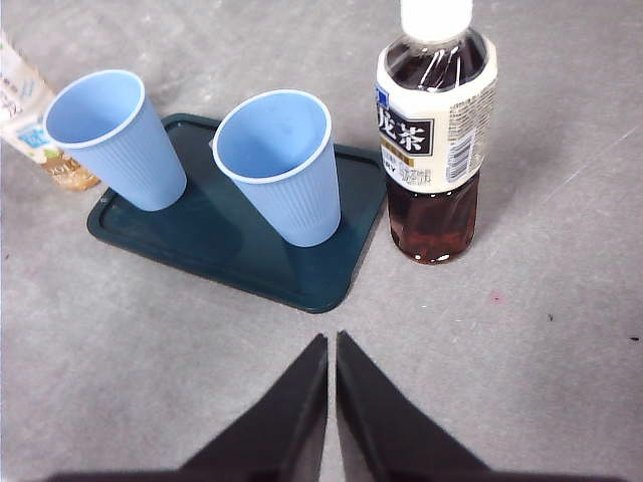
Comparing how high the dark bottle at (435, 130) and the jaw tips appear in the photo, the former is higher.
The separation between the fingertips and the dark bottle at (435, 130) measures 6 inches.
